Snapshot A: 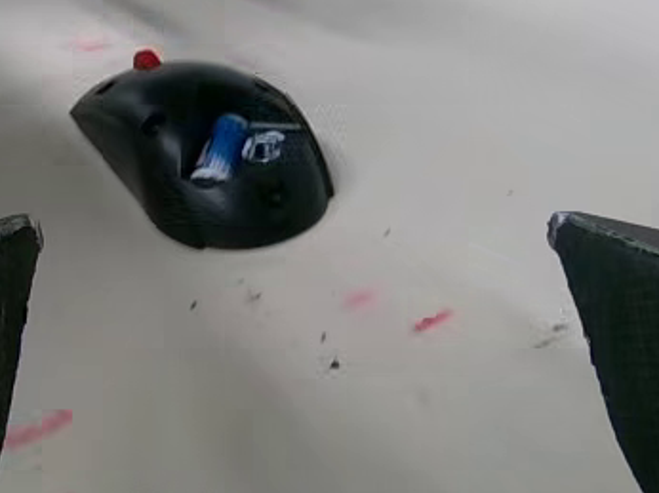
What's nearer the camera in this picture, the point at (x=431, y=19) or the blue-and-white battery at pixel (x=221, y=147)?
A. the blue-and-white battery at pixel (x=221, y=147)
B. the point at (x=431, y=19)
A. the blue-and-white battery at pixel (x=221, y=147)
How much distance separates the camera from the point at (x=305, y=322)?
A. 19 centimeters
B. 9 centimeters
A. 19 centimeters
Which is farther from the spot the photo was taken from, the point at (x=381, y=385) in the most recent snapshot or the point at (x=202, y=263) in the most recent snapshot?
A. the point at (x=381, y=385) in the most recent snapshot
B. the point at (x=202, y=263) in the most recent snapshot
B. the point at (x=202, y=263) in the most recent snapshot
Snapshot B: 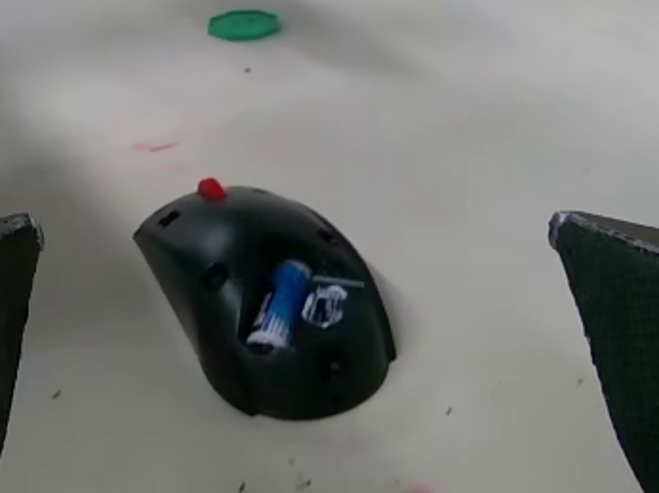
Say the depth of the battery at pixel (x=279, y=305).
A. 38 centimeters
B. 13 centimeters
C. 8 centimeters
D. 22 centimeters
D. 22 centimeters
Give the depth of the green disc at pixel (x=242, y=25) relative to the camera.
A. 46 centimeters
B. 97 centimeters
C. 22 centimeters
A. 46 centimeters
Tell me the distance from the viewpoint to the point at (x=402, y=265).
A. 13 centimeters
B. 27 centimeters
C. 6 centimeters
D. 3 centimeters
B. 27 centimeters
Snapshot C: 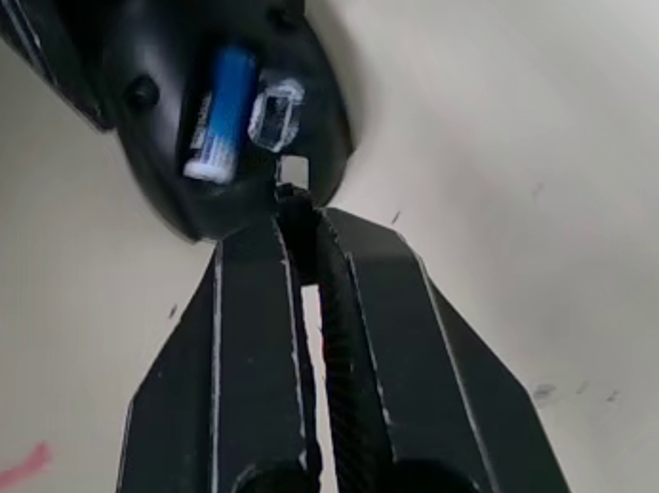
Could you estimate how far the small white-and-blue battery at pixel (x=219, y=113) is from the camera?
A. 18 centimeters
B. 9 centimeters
A. 18 centimeters
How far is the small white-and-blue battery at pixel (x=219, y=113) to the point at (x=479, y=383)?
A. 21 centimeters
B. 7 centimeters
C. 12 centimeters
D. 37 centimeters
C. 12 centimeters
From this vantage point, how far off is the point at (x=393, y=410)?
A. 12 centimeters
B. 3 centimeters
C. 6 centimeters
C. 6 centimeters
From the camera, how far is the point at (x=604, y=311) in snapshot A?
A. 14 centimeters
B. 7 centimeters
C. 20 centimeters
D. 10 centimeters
D. 10 centimeters
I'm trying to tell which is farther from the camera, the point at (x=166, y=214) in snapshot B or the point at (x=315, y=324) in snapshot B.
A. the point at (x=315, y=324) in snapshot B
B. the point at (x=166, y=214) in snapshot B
B. the point at (x=166, y=214) in snapshot B
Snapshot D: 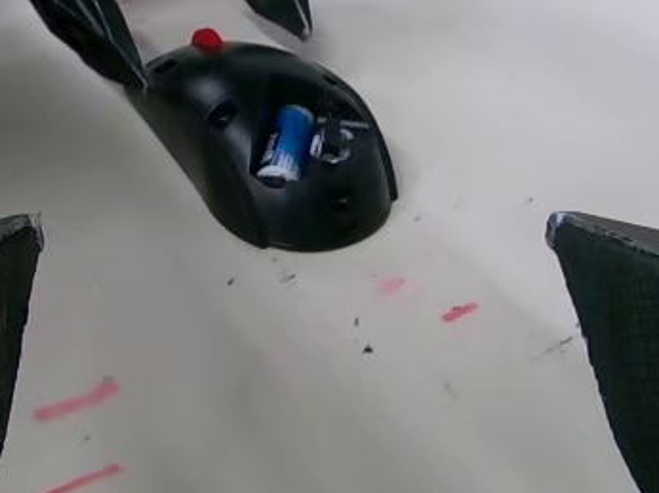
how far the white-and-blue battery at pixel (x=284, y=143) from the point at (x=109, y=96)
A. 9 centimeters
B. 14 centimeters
A. 9 centimeters
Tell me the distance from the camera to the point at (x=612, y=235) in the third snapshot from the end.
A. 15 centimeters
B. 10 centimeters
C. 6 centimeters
B. 10 centimeters
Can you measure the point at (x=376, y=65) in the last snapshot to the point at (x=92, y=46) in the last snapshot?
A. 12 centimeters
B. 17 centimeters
A. 12 centimeters
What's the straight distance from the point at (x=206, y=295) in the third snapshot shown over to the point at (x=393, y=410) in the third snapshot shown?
2 centimeters
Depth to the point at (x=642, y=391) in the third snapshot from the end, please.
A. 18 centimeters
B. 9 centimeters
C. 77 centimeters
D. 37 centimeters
B. 9 centimeters
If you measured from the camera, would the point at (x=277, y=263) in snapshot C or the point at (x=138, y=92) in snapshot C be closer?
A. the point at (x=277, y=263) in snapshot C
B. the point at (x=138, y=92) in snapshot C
A. the point at (x=277, y=263) in snapshot C
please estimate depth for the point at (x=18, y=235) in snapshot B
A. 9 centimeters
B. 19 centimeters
A. 9 centimeters
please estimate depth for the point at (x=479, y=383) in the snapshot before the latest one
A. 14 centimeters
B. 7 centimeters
B. 7 centimeters
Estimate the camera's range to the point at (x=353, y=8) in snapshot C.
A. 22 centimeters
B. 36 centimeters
A. 22 centimeters
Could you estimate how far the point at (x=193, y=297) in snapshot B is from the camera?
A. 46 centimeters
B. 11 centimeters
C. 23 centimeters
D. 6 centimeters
C. 23 centimeters
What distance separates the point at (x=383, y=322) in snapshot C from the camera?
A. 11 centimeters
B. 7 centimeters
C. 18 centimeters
B. 7 centimeters
